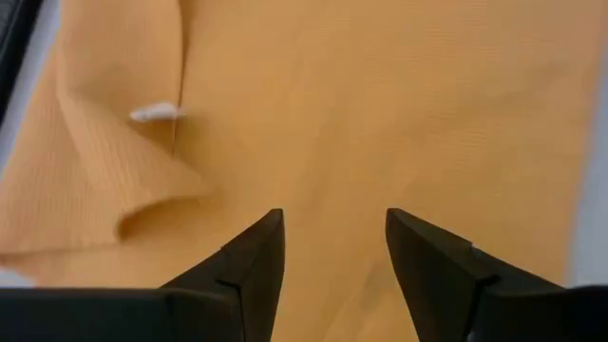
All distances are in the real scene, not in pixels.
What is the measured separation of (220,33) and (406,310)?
260 mm

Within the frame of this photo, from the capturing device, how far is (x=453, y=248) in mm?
74

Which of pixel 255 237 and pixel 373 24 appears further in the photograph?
pixel 373 24

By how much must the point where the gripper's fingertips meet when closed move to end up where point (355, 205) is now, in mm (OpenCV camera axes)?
(22, 2, 93)

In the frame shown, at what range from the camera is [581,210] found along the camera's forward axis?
16.8 cm

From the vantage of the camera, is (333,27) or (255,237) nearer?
(255,237)

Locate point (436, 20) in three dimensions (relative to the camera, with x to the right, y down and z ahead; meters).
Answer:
(0.093, -0.110, 0.218)

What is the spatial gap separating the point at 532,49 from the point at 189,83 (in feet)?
0.842

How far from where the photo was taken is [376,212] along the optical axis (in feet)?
0.649

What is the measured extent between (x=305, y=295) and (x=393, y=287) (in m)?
0.056

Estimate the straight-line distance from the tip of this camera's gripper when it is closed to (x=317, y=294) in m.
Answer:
0.104

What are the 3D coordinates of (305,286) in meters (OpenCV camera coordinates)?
(-0.001, 0.073, 0.199)

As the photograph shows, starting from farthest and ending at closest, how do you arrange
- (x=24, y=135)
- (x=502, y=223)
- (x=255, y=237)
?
(x=24, y=135) > (x=502, y=223) > (x=255, y=237)

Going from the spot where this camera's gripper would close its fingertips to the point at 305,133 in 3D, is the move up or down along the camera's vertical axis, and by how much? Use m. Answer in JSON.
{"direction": "up", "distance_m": 0.049}

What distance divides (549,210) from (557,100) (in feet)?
0.223

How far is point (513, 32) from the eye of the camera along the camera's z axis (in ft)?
0.659

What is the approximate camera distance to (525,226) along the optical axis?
0.569 feet

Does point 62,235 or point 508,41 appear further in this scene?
point 62,235

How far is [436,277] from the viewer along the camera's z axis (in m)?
0.073

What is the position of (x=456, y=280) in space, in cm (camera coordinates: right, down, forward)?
(3.2, 2.3, 6.5)

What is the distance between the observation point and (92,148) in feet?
0.767

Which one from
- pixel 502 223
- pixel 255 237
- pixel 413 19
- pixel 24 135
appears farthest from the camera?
pixel 24 135

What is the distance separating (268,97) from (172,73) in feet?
0.325

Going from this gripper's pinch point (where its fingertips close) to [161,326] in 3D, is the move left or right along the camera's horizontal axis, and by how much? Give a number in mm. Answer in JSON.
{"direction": "left", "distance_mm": 27}

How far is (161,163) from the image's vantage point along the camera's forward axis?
0.761ft

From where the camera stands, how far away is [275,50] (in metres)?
0.249

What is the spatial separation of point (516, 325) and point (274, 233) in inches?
2.22
